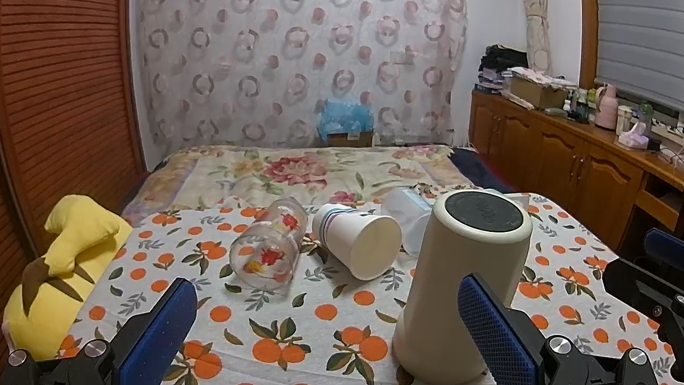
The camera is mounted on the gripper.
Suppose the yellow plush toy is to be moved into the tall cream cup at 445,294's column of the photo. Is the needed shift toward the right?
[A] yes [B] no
A
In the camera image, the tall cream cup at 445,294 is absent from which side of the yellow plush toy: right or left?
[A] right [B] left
B
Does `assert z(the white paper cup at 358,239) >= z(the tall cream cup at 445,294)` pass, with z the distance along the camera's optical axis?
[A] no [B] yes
B
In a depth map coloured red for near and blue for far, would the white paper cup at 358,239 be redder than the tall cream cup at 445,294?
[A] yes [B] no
B
